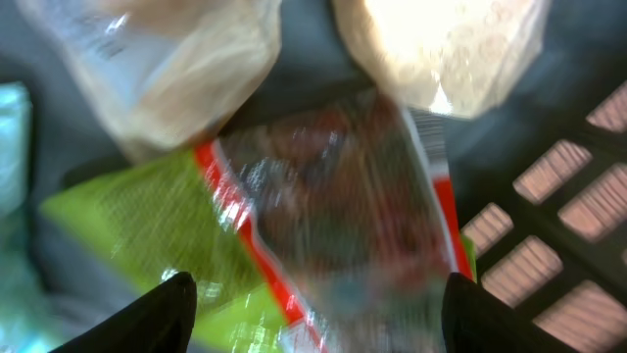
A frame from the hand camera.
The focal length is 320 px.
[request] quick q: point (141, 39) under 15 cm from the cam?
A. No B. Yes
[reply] B
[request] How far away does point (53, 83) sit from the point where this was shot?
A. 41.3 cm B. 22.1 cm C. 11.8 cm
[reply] C
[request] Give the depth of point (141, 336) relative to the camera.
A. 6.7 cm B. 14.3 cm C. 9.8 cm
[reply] A
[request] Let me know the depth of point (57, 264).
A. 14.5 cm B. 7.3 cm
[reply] A
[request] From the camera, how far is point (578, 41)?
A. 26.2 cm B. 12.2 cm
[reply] B
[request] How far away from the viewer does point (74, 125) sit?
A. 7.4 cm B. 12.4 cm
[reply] B
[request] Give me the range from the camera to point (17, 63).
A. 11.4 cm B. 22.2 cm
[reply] A
